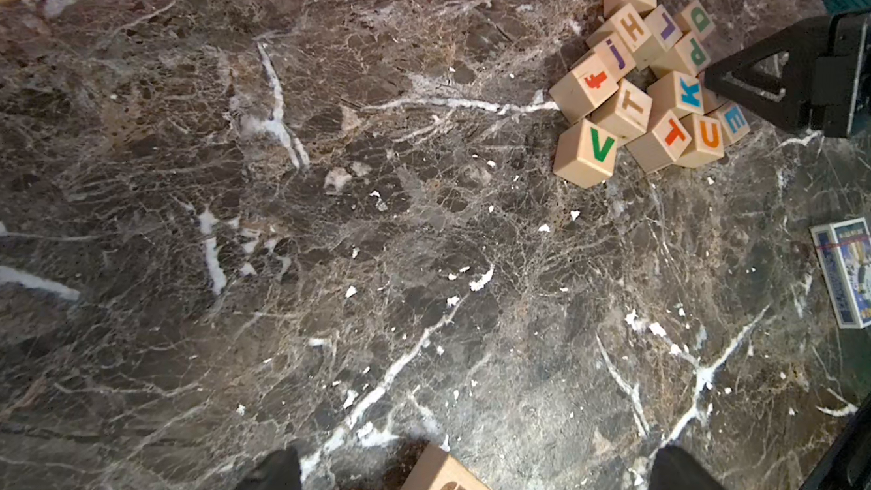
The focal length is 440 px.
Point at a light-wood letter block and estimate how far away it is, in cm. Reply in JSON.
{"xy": [587, 149], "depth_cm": 28.8}
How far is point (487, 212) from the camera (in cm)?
28.3
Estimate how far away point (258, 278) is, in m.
0.22
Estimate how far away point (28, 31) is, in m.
0.20
